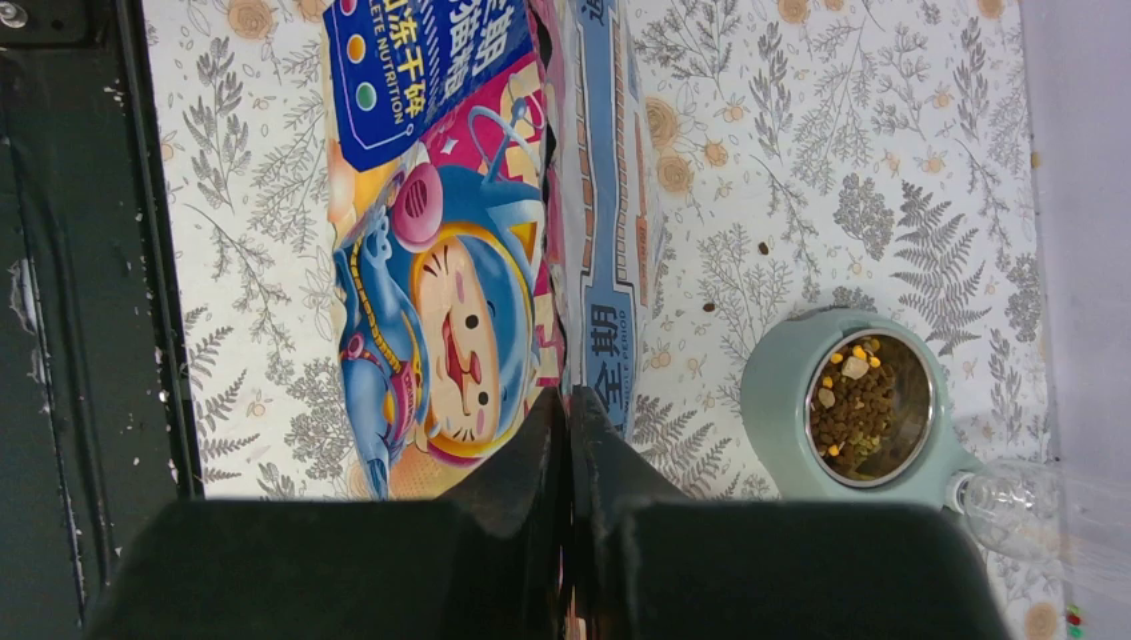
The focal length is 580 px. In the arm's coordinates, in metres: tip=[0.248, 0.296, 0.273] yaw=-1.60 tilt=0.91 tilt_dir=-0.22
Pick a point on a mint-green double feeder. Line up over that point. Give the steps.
Mint-green double feeder: pixel (904, 472)
Where the gripper would land: (484, 357)
Error right in the image ≈ 0.317 m
Error up in the image ≈ -0.092 m
Image right, in the arm's axes = (cos(yaw), sin(yaw)) = (cos(-1.60), sin(-1.60)) = (-0.029, -1.000)
Image up, in the arm's axes = (-sin(yaw), cos(yaw)) = (1.000, -0.029)
Move = error right * image right + error up * image up = 0.317 * (-0.029, -1.000) + (-0.092) * (1.000, -0.029) = (-0.101, -0.314) m
Goal = tip + move = (0.248, 0.296) + (-0.101, -0.314) = (0.147, -0.018) m
Distance to move = sqrt((-0.101)^2 + (-0.314)^2) = 0.330 m
Lined up already (within 0.02 m)? 0.330 >= 0.02, so no
